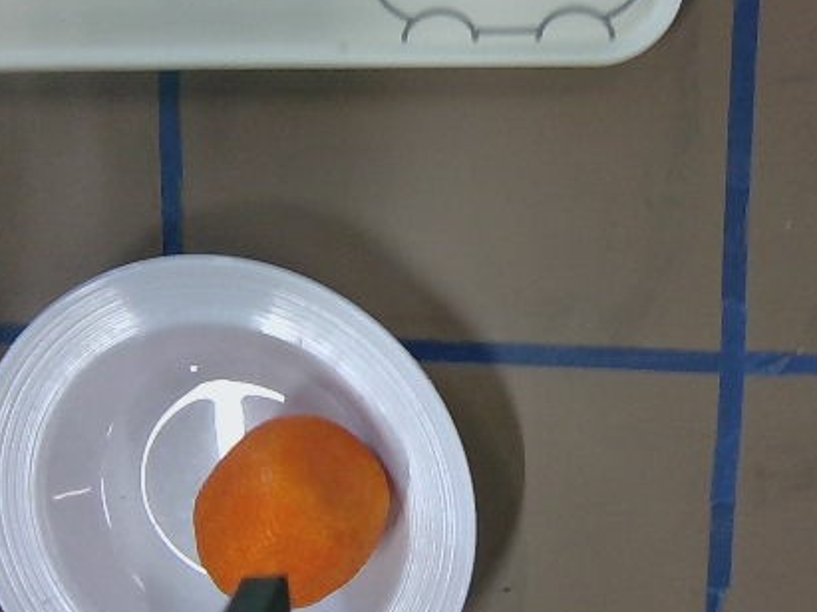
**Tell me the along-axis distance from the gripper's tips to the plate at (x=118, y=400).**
The plate at (x=118, y=400) is 0.245m ahead.

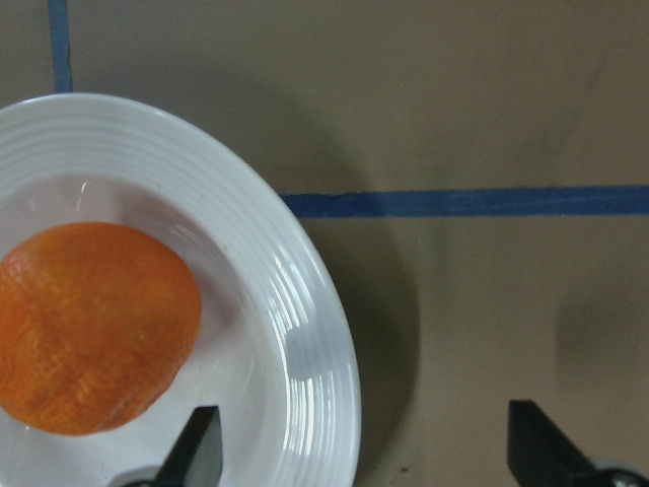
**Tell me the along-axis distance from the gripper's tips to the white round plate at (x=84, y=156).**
The white round plate at (x=84, y=156) is 0.030m ahead.

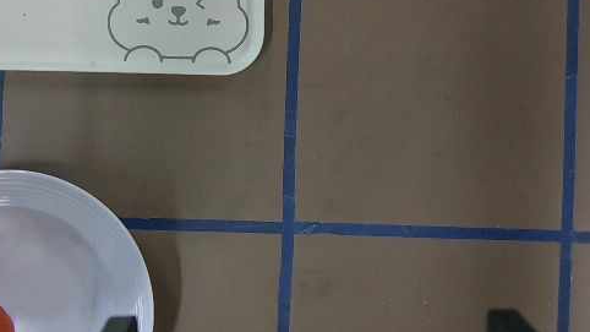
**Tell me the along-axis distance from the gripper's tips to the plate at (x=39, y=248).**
The plate at (x=39, y=248) is 0.297m ahead.

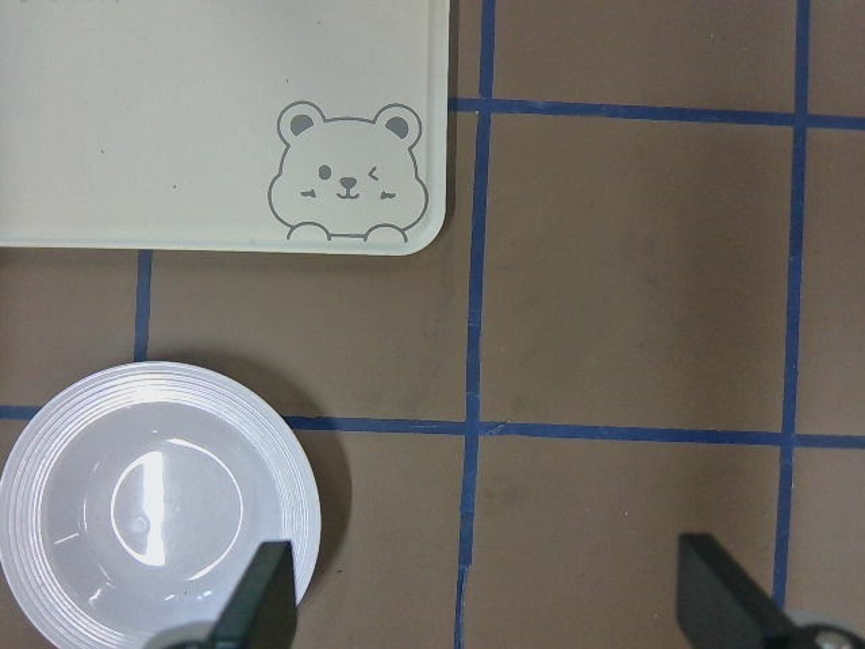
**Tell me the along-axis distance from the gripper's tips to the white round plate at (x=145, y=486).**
The white round plate at (x=145, y=486) is 0.290m ahead.

